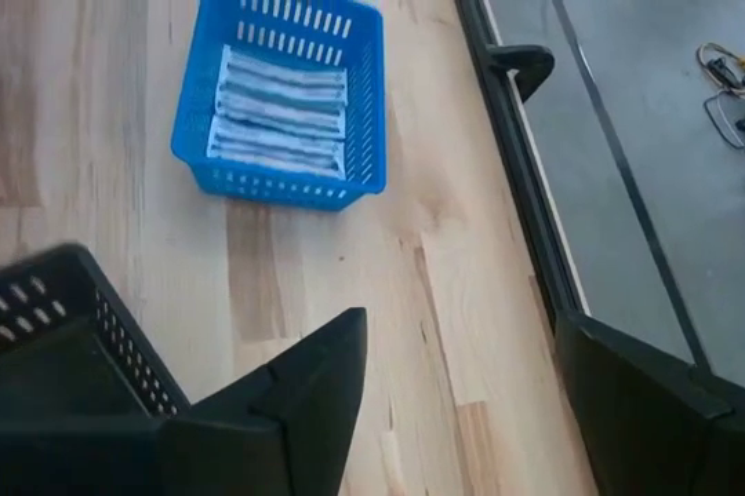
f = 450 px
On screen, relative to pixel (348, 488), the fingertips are higher.
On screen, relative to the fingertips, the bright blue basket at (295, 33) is higher.
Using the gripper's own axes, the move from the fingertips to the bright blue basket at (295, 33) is 0.102 m left, 0.089 m up and 0.262 m forward.
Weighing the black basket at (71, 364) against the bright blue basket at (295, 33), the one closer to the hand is the black basket.
